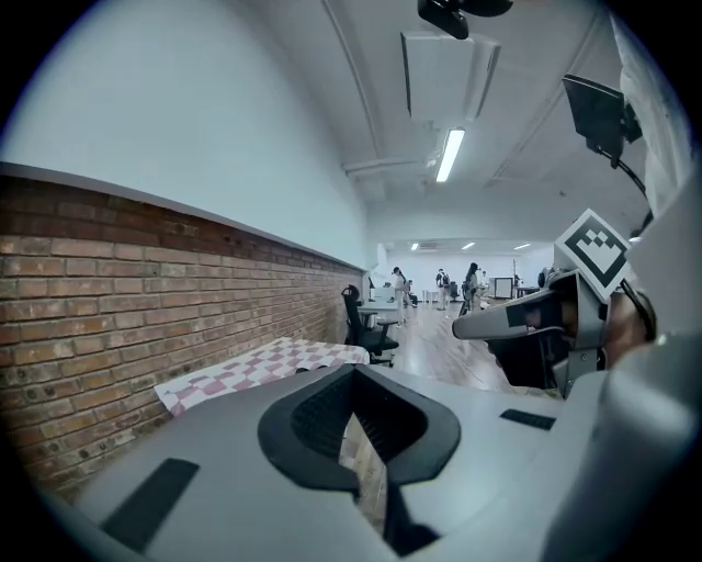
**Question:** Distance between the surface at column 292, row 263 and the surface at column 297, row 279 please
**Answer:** 0.14 m

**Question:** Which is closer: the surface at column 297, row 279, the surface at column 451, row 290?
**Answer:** the surface at column 297, row 279

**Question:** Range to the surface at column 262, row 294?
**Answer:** 0.97 m

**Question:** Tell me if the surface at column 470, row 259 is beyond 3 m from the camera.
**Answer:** yep

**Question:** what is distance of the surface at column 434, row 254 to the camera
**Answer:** 5.32 m

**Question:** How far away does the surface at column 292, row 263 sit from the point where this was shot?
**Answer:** 1.28 m

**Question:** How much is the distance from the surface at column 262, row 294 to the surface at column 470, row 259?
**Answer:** 6.14 m

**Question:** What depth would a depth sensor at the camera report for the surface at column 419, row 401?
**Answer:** 0.06 m

